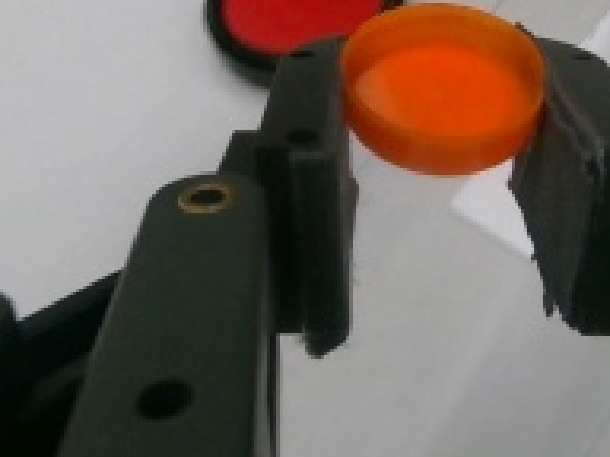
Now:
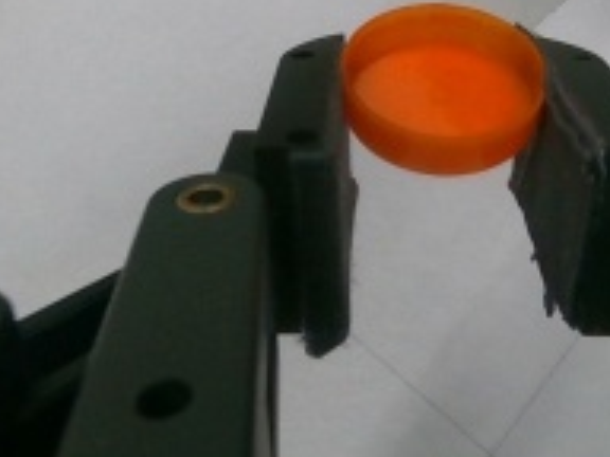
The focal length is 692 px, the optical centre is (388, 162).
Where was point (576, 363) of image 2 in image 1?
out of view
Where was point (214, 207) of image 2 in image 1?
on the gripper
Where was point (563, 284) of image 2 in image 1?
on the gripper
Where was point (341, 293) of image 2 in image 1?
on the gripper
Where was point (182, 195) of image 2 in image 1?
on the gripper
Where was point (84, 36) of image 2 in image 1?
out of view
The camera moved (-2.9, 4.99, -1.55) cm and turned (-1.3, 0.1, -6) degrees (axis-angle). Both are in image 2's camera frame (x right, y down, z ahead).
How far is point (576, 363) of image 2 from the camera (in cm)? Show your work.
Same point in image 1: out of view, so can't triangulate
Depth ≈ 15.8 cm
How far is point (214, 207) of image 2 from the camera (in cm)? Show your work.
Same point in image 1: it moves with the camera, so can't triangulate
Depth ≈ 7.7 cm
